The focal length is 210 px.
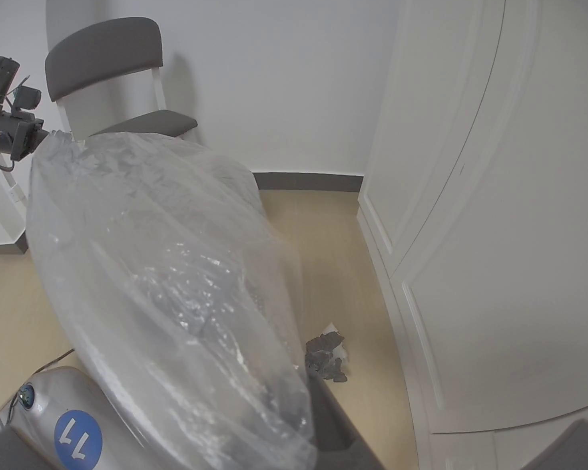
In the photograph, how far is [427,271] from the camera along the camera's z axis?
1.256 ft

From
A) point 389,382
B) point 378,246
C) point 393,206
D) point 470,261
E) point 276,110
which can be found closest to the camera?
point 470,261

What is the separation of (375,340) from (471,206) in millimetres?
410

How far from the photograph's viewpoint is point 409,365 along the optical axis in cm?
39.7

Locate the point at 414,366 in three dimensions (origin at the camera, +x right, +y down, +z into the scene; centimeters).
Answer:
(28.3, 29.4, 37.4)

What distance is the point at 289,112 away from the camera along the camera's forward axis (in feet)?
2.565

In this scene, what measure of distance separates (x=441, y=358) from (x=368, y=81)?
36.05 inches

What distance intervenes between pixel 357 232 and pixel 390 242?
259mm

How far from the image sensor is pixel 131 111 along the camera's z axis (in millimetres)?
688

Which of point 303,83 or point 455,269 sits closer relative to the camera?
point 455,269

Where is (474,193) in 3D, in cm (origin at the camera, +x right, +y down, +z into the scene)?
(28.6, -7.5, 26.6)

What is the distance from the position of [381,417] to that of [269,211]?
0.816 metres

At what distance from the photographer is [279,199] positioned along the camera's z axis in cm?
96.7

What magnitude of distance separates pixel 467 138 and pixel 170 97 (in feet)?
3.193

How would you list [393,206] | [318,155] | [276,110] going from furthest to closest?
1. [318,155]
2. [276,110]
3. [393,206]

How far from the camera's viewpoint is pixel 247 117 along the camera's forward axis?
2.590 ft

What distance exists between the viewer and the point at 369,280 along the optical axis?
0.646 metres

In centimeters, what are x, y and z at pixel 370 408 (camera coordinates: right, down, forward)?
(18.4, 40.2, 36.5)

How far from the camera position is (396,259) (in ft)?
1.688

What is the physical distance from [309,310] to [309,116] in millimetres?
735

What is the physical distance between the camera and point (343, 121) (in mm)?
806

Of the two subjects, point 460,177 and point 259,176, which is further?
point 259,176
